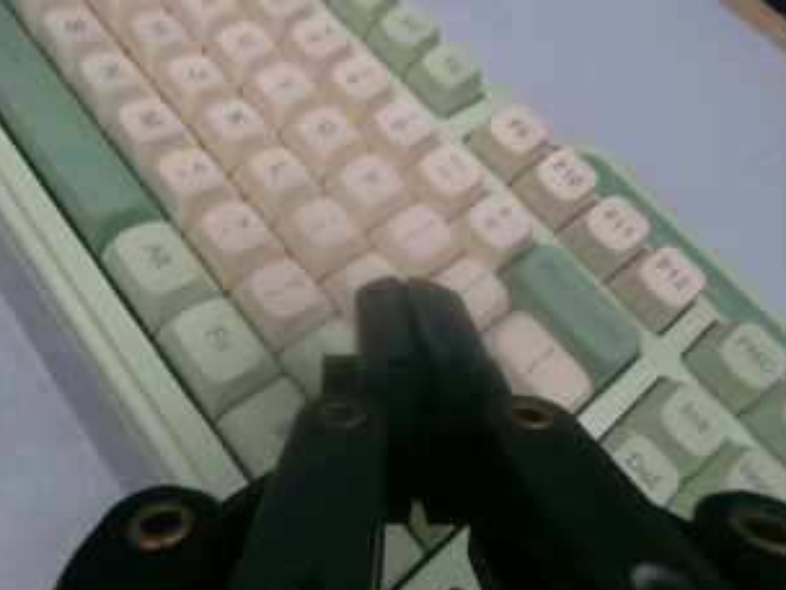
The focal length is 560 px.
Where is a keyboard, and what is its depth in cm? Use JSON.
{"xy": [233, 156], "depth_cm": 14.1}
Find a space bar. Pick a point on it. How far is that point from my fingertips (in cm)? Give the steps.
Where the fingertips would meet: at (400, 343), depth ~ 11.2 cm
Space bar: at (89, 179), depth ~ 12.7 cm
Ahead = object depth - fingertip depth = 12.7 - 11.2 = 1.5 cm
Right of the fingertips ~ -6.9 cm
Down from the fingertips ~ -3.6 cm
Straight-line distance = sqrt(ahead**2 + right**2 + down**2) = sqrt(1.5**2 + (-6.9)**2 + (-3.6)**2) = 7.9 cm
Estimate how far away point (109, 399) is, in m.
0.13
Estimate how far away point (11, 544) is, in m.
0.11
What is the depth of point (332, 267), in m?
0.13
